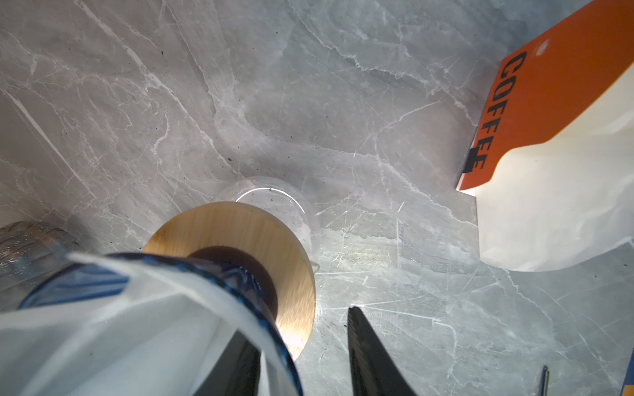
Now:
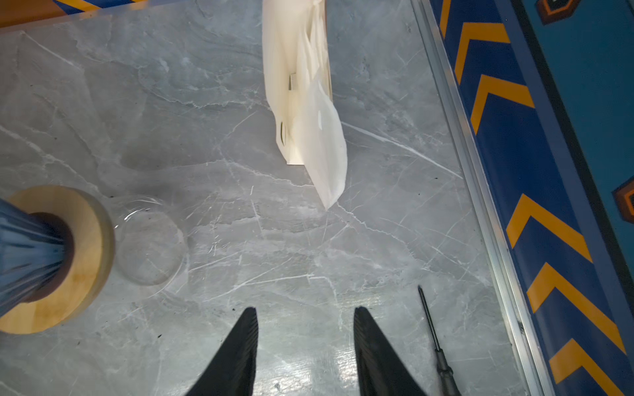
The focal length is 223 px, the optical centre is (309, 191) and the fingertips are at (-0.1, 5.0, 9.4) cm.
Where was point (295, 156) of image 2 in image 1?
[473, 189]
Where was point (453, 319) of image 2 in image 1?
out of view
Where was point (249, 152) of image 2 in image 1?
[411, 157]
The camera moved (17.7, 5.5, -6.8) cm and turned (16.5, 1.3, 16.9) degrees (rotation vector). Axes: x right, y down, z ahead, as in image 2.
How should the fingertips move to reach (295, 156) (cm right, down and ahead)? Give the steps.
Match in image 1: (473, 189)
Lens distortion: small
Without the rotation = (473, 189) rotated by (-16.5, -1.3, -16.9) degrees = (468, 206)
Parallax in x = 468 - 295 = 173 px
Pixels from centre = 468 - 309 = 159 px
Depth = (focal length * move right - pixels from centre * move ahead) / parallax = (223 * 17.7 - 159 * (-6.8)) / 173 = (3947.1 - (-1081.2)) / 173 = 5028.3 / 173 = 29.1 cm
Right of the camera ≈ -1.8 cm
Down from the camera ≈ -4.4 cm
Offset = (right, down, depth) - fingertips = (-1.8, -4.4, 29.1) - (-0.1, 5.0, 9.4) = (-1.7, -9.4, 19.7) cm
Between the fingers? no
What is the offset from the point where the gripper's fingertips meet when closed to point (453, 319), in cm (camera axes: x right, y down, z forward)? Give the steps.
Match in image 1: out of view, so can't triangulate
Estimated depth ≈ 26.7 cm
Right of the camera ≈ 17.3 cm
Down from the camera ≈ 14.4 cm
Offset = (right, down, depth) - fingertips = (17.3, 14.4, 26.7) - (-0.1, 5.0, 9.4) = (17.4, 9.4, 17.3) cm
Between the fingers? no
